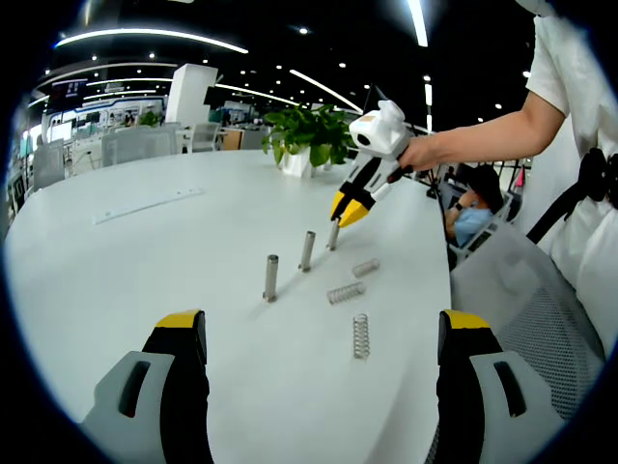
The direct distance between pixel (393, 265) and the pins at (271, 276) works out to 232 millimetres.
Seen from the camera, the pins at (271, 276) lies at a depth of 201 millimetres.
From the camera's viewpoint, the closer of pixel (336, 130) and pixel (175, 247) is pixel (175, 247).
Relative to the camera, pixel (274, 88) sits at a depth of 5459 millimetres.
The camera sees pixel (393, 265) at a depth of 344 millimetres.
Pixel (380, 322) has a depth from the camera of 220 millimetres.
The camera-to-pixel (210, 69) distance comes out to 3813 millimetres.
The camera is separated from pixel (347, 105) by 5538 millimetres.
